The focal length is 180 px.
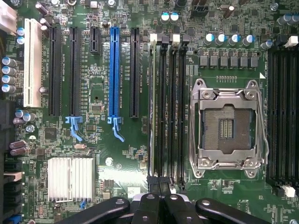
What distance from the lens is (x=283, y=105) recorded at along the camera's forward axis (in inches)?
7.58

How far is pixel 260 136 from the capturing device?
0.630 feet

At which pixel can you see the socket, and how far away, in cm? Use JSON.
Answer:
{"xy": [227, 127], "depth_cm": 19.2}

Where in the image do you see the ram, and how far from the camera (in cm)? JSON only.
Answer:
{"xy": [152, 106], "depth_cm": 17.1}

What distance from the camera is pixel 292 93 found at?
0.19 m

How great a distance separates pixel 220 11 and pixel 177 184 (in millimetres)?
189

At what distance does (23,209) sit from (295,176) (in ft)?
0.95

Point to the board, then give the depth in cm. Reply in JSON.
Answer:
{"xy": [121, 172], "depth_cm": 19.3}

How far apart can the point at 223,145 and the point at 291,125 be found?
0.251 ft

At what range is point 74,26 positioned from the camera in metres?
0.18

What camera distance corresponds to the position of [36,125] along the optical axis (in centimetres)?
19.3

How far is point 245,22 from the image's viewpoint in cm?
19.4

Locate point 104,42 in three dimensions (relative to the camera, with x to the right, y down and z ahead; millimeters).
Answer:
(-48, -76, 193)

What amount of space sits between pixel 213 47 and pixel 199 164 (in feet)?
0.41

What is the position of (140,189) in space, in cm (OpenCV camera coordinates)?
(-0.9, 7.9, 19.4)

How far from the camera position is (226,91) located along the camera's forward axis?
19.1 cm

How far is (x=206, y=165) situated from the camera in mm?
189
